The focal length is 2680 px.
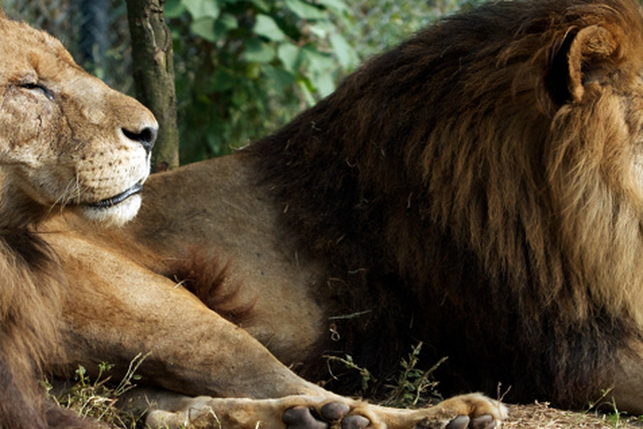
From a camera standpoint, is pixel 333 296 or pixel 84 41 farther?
pixel 84 41

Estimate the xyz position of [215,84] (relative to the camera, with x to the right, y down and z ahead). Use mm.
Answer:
(-575, -703, 14448)

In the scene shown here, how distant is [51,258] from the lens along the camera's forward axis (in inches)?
268

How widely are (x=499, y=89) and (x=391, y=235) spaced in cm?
56

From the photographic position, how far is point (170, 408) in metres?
7.60

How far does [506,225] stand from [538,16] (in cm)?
61

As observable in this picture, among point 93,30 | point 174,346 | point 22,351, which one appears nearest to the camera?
point 22,351

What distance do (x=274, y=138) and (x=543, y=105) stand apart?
1.52 metres

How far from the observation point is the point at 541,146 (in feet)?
25.1

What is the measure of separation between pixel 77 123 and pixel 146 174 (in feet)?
0.99

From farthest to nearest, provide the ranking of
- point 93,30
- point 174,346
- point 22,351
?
point 93,30, point 174,346, point 22,351

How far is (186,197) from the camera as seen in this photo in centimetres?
854

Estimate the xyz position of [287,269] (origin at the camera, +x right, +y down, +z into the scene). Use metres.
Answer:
(-0.10, 0.17, 8.19)

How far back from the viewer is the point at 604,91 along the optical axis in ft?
24.9

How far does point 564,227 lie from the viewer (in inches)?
299

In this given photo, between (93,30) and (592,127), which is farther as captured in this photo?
(93,30)

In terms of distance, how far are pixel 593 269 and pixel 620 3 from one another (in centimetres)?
82

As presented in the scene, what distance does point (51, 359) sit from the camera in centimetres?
770

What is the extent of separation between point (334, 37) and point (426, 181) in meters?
7.02

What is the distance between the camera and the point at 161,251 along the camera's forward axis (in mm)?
8224

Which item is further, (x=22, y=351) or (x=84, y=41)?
(x=84, y=41)

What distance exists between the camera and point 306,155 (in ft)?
27.9

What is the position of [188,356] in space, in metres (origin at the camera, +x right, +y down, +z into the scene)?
(-0.38, 0.40, 7.58)
